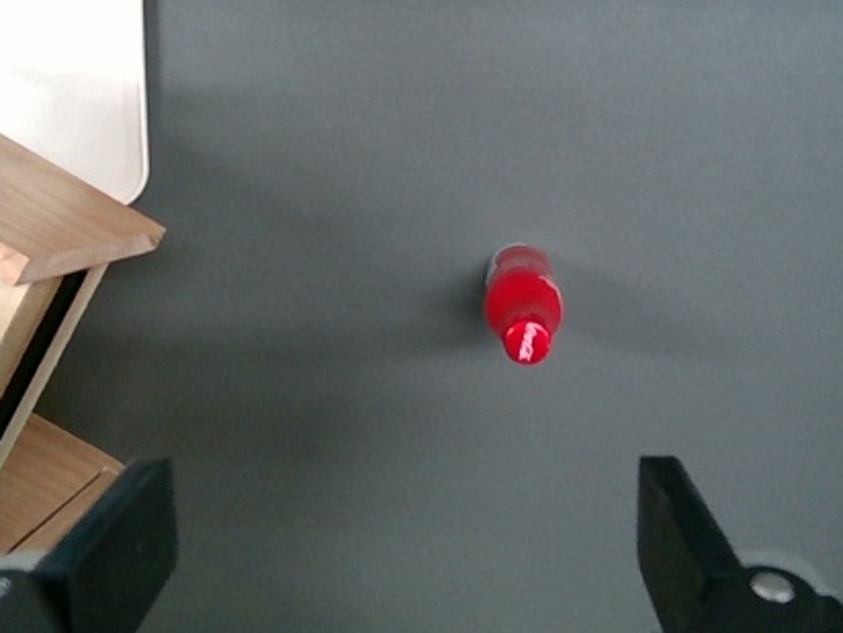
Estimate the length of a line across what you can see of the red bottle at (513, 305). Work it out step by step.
Actual size ≈ 4.9 cm
Opposite edges: (485, 305), (561, 305)
Apparent size = 561 - 485 = 76 px
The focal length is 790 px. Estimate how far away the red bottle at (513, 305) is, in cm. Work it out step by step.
Depth = focal length * actual size / apparent size = 790 * 4.9 / 76 = 50.9 cm
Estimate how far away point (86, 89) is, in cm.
63.7
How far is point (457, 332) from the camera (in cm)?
64.5
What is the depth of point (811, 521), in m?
0.65
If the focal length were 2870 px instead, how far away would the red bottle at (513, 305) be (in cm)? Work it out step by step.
Depth = focal length * actual size / apparent size = 2870 * 4.9 / 76 = 185.0 cm
